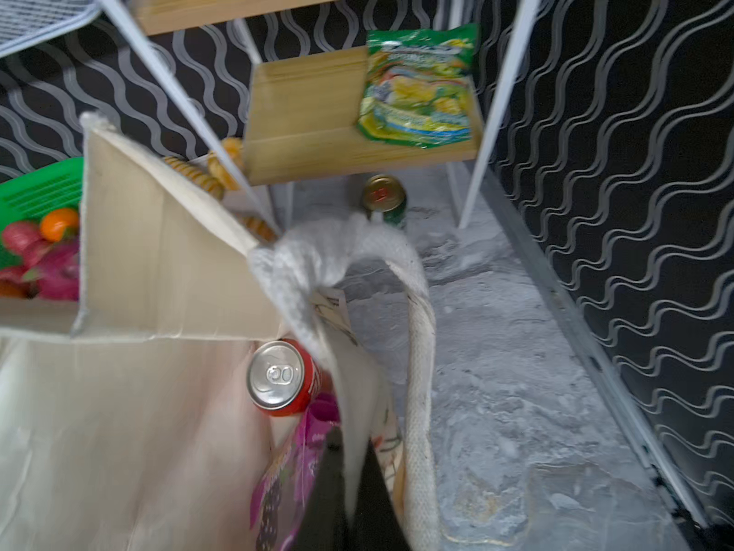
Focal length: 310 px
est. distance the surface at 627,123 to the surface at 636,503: 0.378 metres
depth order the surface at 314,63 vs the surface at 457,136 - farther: the surface at 314,63
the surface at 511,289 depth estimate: 0.458 metres
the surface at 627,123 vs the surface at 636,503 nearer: the surface at 627,123
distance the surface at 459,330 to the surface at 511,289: 0.096 metres
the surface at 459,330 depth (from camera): 0.443 metres
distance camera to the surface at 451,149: 0.346 metres
